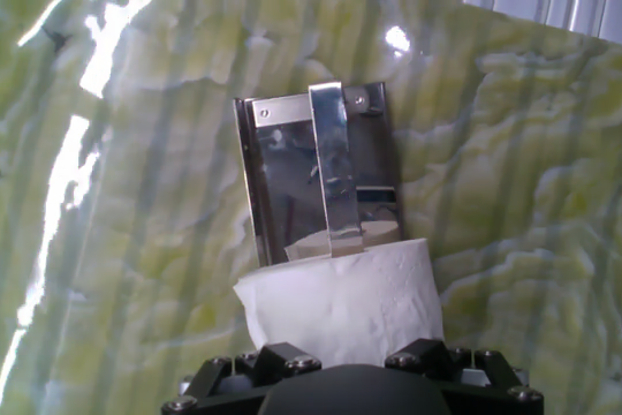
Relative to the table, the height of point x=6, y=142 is 0 cm.
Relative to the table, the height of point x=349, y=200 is 8 cm.
